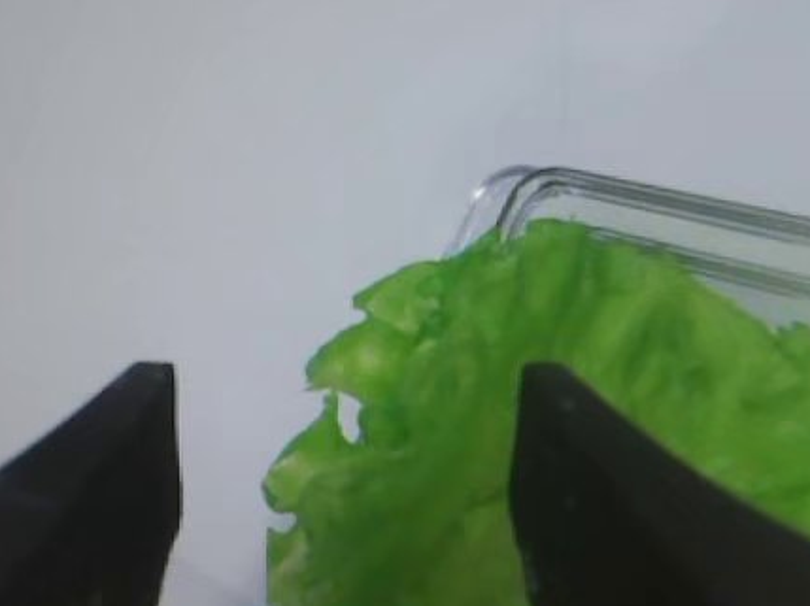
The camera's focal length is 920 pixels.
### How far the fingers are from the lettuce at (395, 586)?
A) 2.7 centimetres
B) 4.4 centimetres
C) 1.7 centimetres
B

